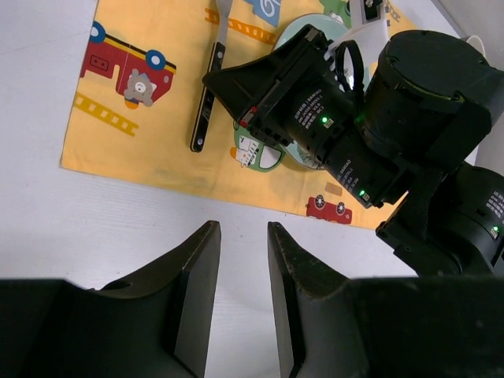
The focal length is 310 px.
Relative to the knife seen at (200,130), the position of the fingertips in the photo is lower.
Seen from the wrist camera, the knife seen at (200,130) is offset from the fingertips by 5.0 centimetres to the left.
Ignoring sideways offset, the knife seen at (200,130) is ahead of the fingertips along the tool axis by 17.4 centimetres.
